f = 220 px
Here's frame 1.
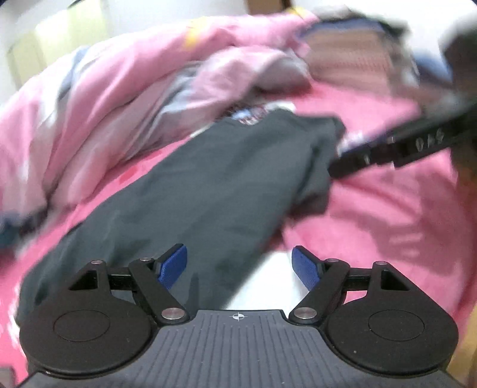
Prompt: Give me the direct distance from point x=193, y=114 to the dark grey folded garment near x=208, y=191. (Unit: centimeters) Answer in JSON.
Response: {"estimate_cm": 28.2}

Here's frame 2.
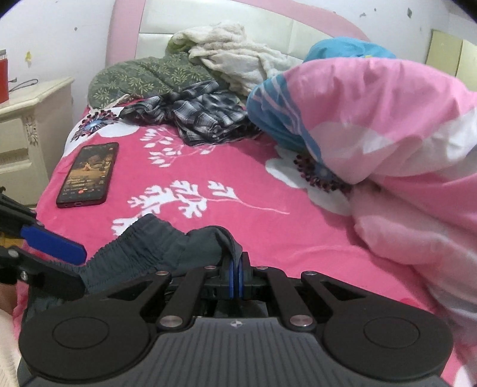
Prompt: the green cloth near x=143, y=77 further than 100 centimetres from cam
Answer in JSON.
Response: {"estimate": false}

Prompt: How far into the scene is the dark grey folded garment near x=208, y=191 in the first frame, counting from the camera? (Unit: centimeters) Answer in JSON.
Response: {"estimate_cm": 26.2}

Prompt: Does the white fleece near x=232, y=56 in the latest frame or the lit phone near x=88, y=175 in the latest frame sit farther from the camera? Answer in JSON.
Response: {"estimate": "white fleece"}

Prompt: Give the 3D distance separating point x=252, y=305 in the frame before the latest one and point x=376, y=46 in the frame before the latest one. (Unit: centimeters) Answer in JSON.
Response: {"estimate_cm": 58.3}

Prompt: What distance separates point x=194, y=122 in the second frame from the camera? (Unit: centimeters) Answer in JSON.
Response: {"estimate_cm": 40.8}

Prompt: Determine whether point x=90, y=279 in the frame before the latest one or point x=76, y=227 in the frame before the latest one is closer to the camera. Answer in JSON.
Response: {"estimate": "point x=90, y=279 in the frame before the latest one"}

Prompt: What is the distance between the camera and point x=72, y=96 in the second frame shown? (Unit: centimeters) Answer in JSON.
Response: {"estimate_cm": 67.3}

